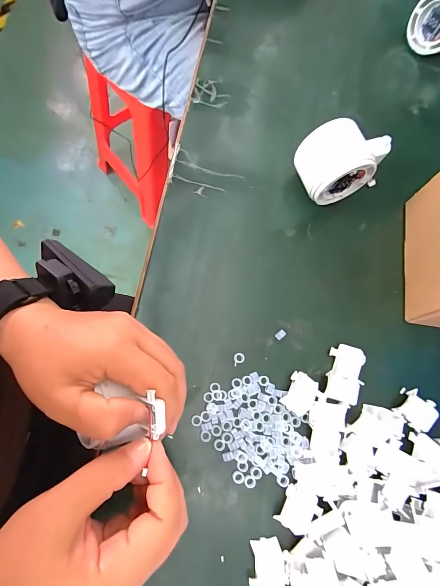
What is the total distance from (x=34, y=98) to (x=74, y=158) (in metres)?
0.398

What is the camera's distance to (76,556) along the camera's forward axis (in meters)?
0.139

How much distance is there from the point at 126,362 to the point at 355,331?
222 mm

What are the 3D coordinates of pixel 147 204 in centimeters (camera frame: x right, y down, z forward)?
(-25.6, -28.4, 105.6)

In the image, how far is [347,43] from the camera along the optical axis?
432mm

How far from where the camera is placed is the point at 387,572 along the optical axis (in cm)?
22.7

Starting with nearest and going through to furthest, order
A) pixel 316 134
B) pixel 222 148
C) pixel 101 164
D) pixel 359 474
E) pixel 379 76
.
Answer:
pixel 359 474, pixel 316 134, pixel 222 148, pixel 379 76, pixel 101 164

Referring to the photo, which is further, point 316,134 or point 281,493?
point 316,134

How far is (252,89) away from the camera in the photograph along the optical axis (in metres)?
0.385

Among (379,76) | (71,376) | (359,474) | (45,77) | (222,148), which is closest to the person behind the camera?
(71,376)

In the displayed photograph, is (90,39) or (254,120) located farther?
(90,39)

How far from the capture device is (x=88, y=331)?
19.0 cm

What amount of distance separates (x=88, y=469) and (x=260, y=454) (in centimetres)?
14.5

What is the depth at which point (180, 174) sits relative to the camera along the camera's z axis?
1.081ft

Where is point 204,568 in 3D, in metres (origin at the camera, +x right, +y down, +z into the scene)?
(-0.014, 0.213, 0.224)

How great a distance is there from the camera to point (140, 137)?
828mm

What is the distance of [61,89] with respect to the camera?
1.282 m

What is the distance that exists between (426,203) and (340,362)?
0.172 metres

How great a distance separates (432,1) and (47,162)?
1.210 m

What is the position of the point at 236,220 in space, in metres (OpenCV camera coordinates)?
(0.011, -0.068, 0.325)

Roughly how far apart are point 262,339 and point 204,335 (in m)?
0.053

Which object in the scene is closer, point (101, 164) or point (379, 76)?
point (379, 76)

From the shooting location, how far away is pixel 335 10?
1.530ft
